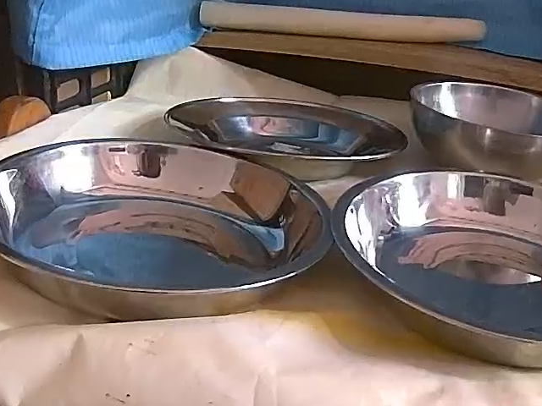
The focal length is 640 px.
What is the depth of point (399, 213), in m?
0.311
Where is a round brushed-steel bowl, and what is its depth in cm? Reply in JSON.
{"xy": [473, 126], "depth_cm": 36.1}
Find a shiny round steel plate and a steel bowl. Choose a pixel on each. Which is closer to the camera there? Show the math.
Shiny round steel plate: pixel (234, 123), depth ≈ 44.9 cm
Steel bowl: pixel (511, 271), depth ≈ 29.4 cm
Comparison: 29.4 < 44.9
Closer: steel bowl
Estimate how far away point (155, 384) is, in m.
0.198
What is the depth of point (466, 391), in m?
0.208
